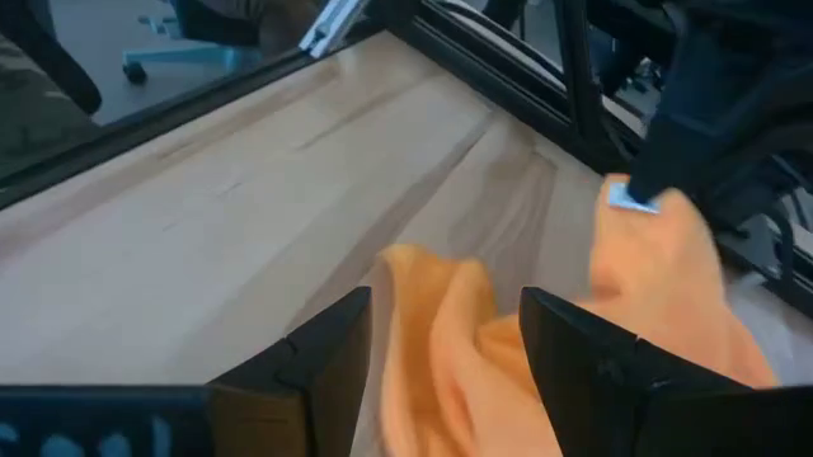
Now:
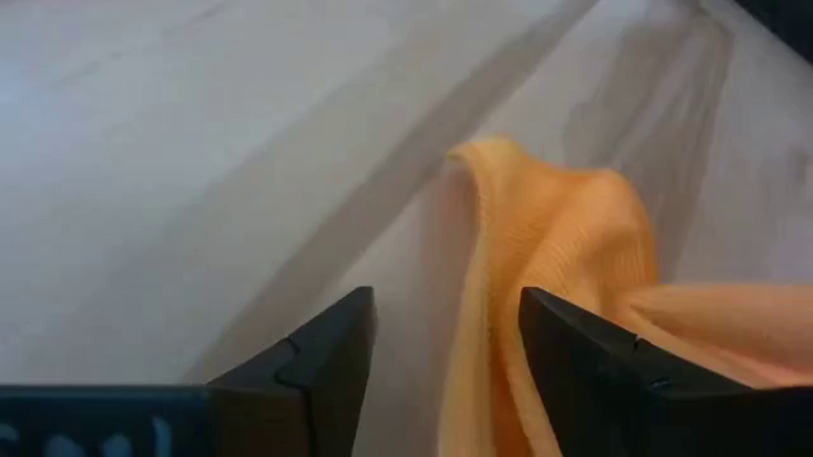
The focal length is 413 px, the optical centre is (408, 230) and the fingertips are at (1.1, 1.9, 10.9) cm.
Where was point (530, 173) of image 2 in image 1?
[425, 262]
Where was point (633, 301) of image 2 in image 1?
[487, 331]
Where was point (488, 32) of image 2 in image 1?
[400, 179]
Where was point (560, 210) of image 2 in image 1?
[446, 284]
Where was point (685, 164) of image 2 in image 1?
[525, 250]
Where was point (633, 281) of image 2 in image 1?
[490, 317]
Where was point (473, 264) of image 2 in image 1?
[392, 324]
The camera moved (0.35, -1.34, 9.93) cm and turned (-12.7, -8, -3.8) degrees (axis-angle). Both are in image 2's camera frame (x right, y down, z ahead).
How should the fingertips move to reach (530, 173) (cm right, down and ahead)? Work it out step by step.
In image 1: (425, 262)
Lens distortion: small
Corrected for the turn = (425, 262) rotated by (12.7, 8, 3.8) degrees = (485, 173)
Parallax in x = 485 − 530 = -45 px
Pixels from centre = 485 − 408 = 77 px
Depth = (focal length × move right − pixels from centre × move ahead) / parallax = (413 × 0.35 − 77 × 9.93) / (-45) = (144.55 − 764.61) / (-45) = -620.06 / (-45) = 13.8 cm
Right of the camera = (x − centre x) × depth / focal length = (530 − 408) × 13.8 / 413 = 4.1 cm
Down from the camera = (y − centre y) × depth / focal length = (173 − 230) × 13.8 / 413 = -1.9 cm
Offset = (right, down, depth) − fingertips = (4.1, -1.9, 13.8) − (1.1, 1.9, 10.9) = (3.0, -3.8, 2.9) cm
Between the fingers? no
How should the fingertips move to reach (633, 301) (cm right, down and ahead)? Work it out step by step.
In image 1: (487, 331)
Lens distortion: small
Corrected for the turn = (487, 331) rotated by (12.7, 8, 3.8) degrees = (542, 246)
Parallax in x = 542 − 633 = -91 px
Pixels from centre = 542 − 408 = 134 px
Depth = (focal length × move right − pixels from centre × move ahead) / parallax = (413 × 0.35 − 134 × 9.93) / (-91) = (144.55 − 1330.62) / (-91) = -1186.07 / (-91) = 13.0 cm
Right of the camera = (x − centre x) × depth / focal length = (633 − 408) × 13.0 / 413 = 7.1 cm
Down from the camera = (y − centre y) × depth / focal length = (301 − 230) × 13.0 / 413 = 2.2 cm
Offset = (right, down, depth) − fingertips = (7.1, 2.2, 13.0) − (1.1, 1.9, 10.9) = (6.0, 0.3, 2.1) cm
Between the fingers? no
